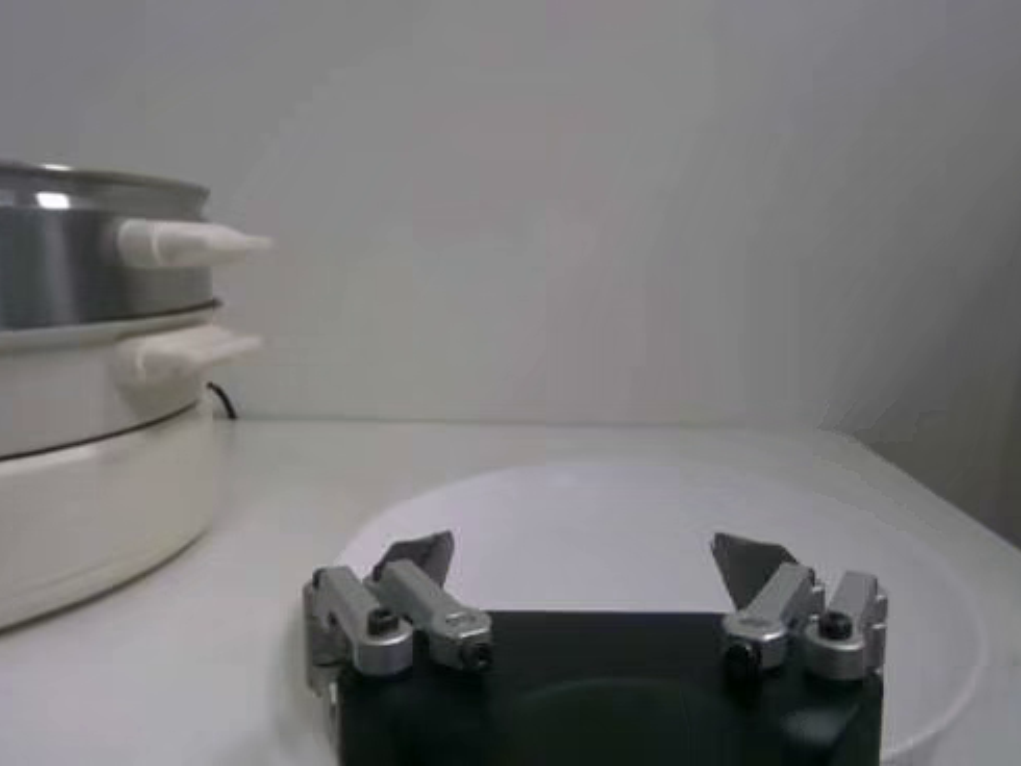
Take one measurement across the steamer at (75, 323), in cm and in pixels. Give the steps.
Real size ≈ 21.9 cm
Endpoints: (75, 169), (75, 604)
Size in the image = 604 − 169 = 435 px
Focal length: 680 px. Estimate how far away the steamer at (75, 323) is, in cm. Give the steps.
Distance from the camera = focal length × real size / size in the image = 680 × 21.9 / 435 = 34.2 cm
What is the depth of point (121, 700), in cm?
29.3
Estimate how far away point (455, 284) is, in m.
0.712
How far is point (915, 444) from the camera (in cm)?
76.5
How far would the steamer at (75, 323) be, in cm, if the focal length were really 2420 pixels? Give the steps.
Distance from the camera = focal length × real size / size in the image = 2420 × 21.9 / 435 = 121.8 cm
